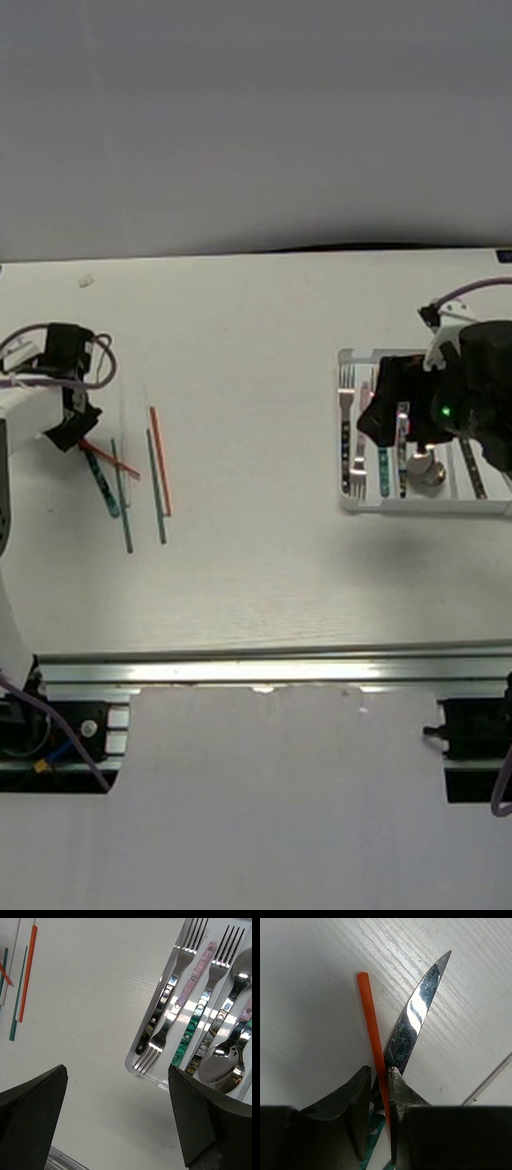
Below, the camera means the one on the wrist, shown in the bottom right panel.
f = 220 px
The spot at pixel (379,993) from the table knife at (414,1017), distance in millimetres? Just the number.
27
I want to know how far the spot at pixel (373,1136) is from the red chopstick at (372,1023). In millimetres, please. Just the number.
84
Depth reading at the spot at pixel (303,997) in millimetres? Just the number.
134
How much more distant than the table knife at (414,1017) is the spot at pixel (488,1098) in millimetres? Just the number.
24
